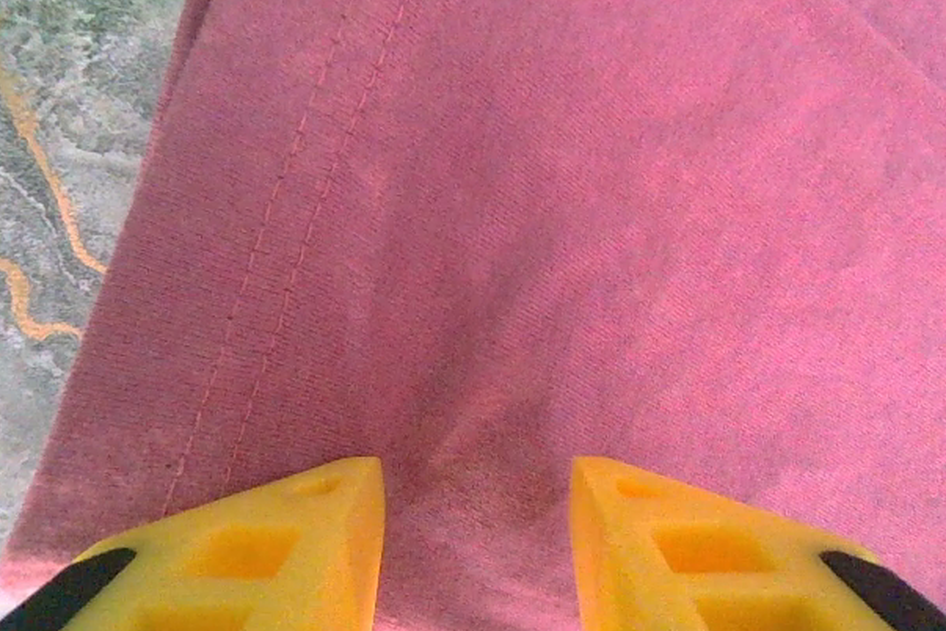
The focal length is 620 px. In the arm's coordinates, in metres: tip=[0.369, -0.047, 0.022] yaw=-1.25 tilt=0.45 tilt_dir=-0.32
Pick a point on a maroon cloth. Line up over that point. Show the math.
Maroon cloth: at (585, 165)
Going straight down, the gripper lands at: (463, 471)
Offset right in the picture ~ 0.021 m
Offset up in the picture ~ 0.050 m
Picture right, in the arm's axes = (cos(yaw), sin(yaw)) = (cos(-1.25), sin(-1.25)) = (0.315, -0.949)
Picture up, in the arm's axes = (-sin(yaw), cos(yaw)) = (0.949, 0.315)
Move = offset right * picture right + offset up * picture up = 0.021 * (0.315, -0.949) + 0.050 * (0.949, 0.315) = (0.054, -0.004) m
New position = tip + move = (0.369, -0.047) + (0.054, -0.004) = (0.423, -0.051) m
Length of the move = sqrt(0.054**2 + (-0.004)**2) = 0.054 m
Already lined up (within 0.02 m)? 0.054 >= 0.02, so no
